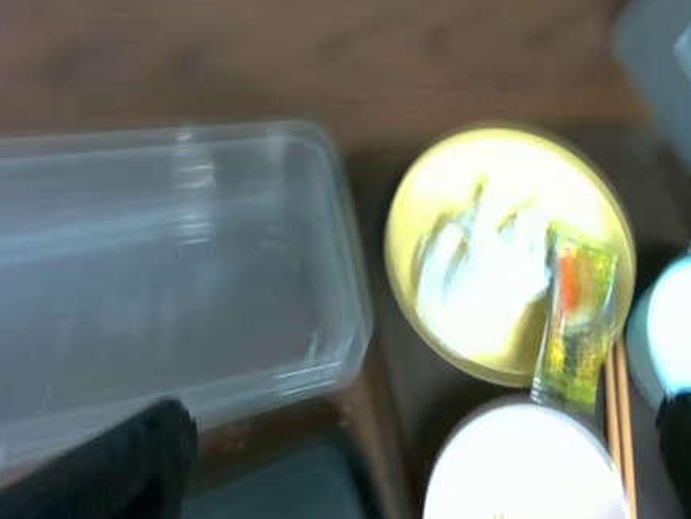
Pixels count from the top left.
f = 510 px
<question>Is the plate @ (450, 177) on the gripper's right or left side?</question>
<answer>Right.</answer>
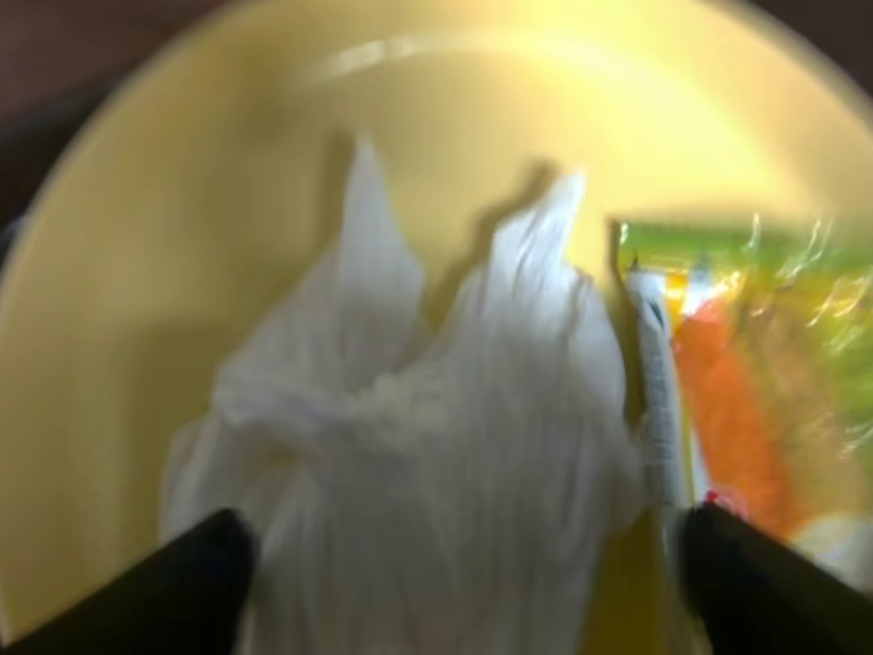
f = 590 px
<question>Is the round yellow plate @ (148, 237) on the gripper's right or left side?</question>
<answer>Left.</answer>
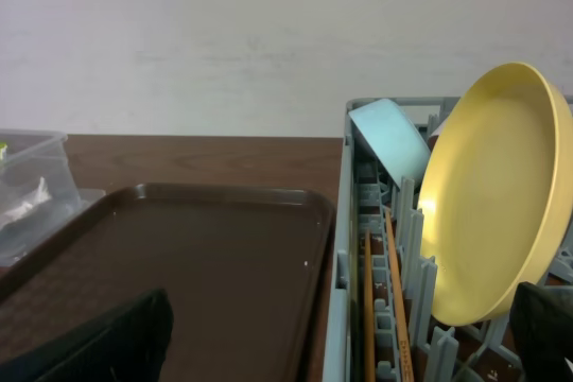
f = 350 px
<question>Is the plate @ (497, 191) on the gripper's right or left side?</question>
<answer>Right.</answer>
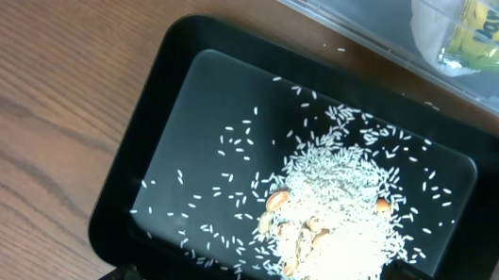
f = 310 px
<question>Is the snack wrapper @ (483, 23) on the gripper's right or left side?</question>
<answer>Right.</answer>
